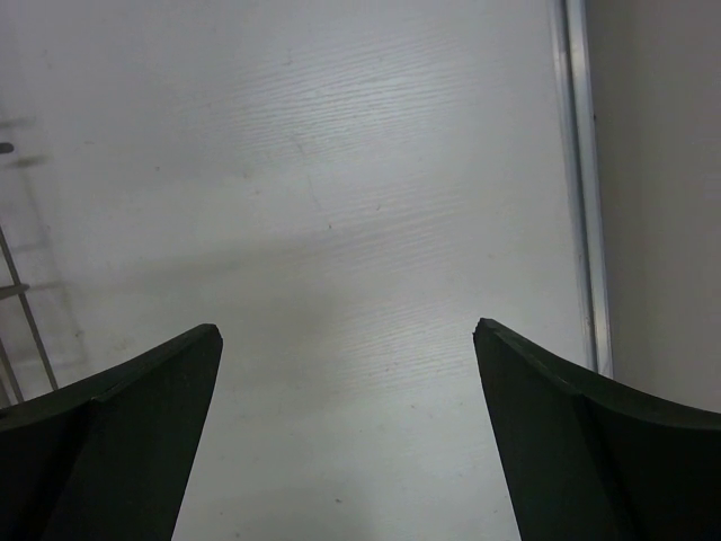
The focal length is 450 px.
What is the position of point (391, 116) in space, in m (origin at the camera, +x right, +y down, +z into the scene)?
(0.020, -0.108, 0.306)

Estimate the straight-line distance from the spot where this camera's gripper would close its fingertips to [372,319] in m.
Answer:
0.188

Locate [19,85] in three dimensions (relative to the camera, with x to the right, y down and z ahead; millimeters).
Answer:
(-222, -122, 285)

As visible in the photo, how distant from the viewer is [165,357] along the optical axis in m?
0.110

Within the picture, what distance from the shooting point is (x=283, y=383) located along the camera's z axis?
34.2 centimetres

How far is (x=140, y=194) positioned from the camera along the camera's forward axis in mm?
305

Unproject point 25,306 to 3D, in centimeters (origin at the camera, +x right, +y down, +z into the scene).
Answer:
(-24.1, 2.3, 31.5)

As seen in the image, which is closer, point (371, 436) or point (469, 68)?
point (469, 68)

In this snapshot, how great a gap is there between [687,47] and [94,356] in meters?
0.438

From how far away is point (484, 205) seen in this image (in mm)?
325

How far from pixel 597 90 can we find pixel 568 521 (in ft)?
1.096

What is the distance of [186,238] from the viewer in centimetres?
31.3

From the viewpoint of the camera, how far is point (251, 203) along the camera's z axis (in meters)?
0.311

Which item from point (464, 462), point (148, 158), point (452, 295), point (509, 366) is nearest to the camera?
point (509, 366)

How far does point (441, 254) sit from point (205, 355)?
226mm

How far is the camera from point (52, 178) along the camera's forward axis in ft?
0.979

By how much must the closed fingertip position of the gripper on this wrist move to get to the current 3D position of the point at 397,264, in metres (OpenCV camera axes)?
(0.031, -0.026, 0.180)

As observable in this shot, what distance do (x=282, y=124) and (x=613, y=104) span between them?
238 millimetres

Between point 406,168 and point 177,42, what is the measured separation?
0.562ft

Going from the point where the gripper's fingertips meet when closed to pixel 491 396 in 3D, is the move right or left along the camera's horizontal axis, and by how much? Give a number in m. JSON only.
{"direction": "right", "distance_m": 0.043}

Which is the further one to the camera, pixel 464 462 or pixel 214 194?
pixel 464 462

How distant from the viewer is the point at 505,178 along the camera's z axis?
32.2 cm

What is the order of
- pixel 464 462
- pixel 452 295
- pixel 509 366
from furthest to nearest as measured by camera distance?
pixel 464 462 > pixel 452 295 > pixel 509 366

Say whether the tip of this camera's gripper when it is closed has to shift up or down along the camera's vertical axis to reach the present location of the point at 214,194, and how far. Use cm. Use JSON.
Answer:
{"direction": "up", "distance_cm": 7.4}

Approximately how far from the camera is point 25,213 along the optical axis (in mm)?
302

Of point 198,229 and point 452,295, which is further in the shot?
point 452,295

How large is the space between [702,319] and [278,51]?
1.086 ft
